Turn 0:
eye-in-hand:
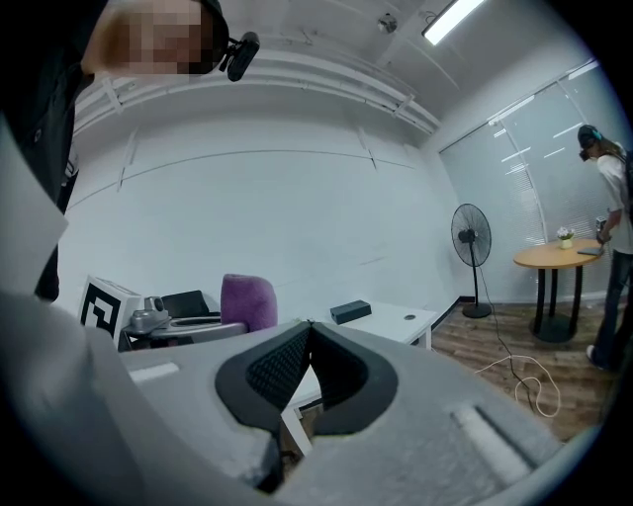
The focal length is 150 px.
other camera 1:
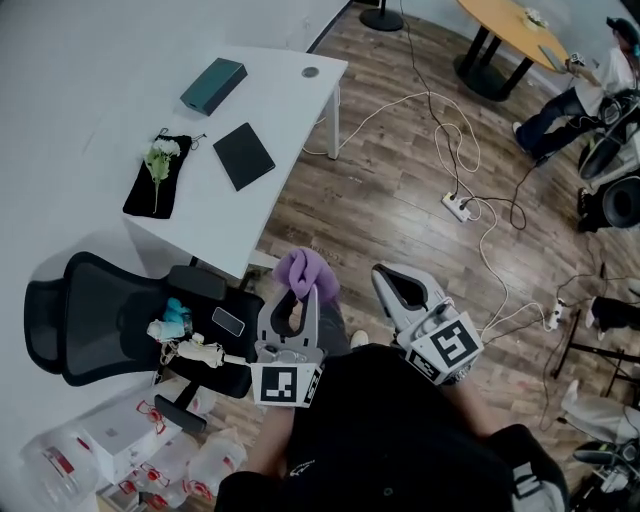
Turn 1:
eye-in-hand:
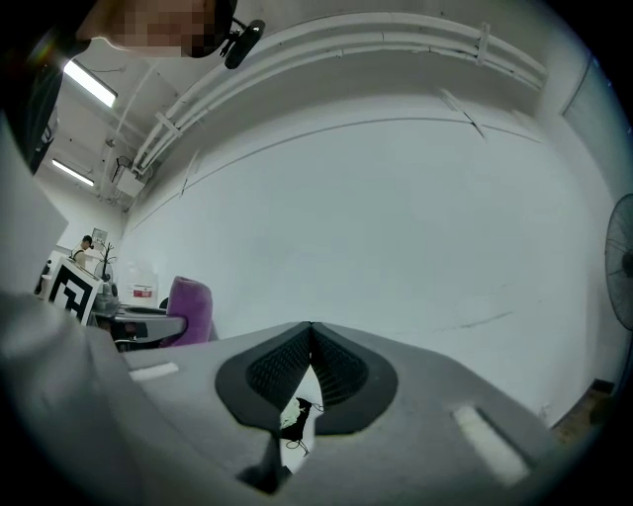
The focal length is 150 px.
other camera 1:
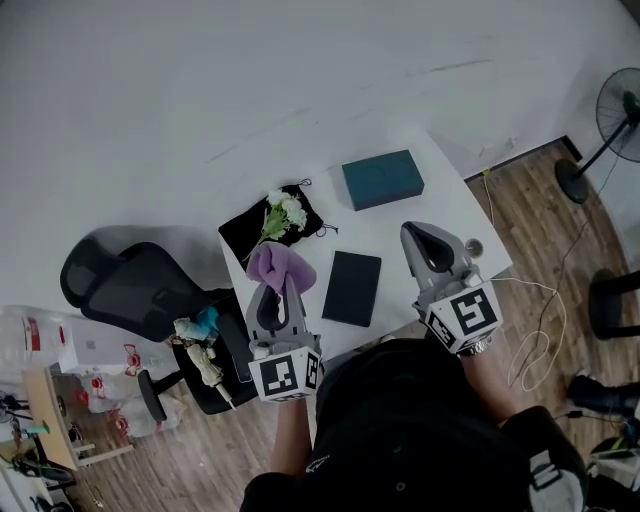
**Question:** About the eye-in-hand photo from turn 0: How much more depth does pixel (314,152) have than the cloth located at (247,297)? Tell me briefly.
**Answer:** About 1051 mm.

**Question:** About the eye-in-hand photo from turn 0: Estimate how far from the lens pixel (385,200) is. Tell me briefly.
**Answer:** Pixel (385,200) sits about 1390 mm away.

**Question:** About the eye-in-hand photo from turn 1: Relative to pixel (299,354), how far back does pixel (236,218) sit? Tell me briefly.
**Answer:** That's about 686 mm.

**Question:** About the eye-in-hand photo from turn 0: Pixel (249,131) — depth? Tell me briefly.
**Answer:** 1039 mm or so.

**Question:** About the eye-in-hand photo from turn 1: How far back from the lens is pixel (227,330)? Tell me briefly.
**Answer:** It's roughly 619 mm from the lens.

